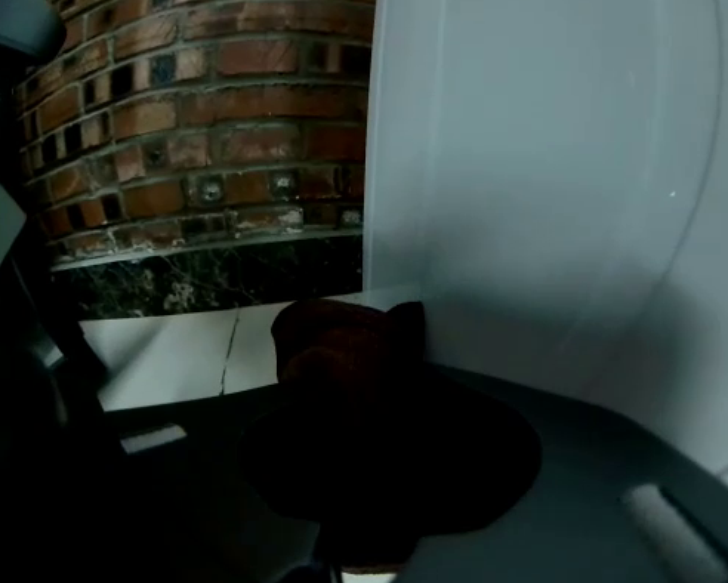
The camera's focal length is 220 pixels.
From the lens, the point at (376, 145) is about 5.5 inches away.
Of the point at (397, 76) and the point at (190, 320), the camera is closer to the point at (397, 76).
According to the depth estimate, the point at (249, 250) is 12.9 inches from the camera.
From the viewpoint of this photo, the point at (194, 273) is 12.7 inches away.
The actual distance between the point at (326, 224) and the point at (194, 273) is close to 9.1 inches.
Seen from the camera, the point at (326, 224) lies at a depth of 13.5 inches.
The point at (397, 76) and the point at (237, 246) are 12.4 inches apart.
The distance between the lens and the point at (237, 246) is 12.6 inches.
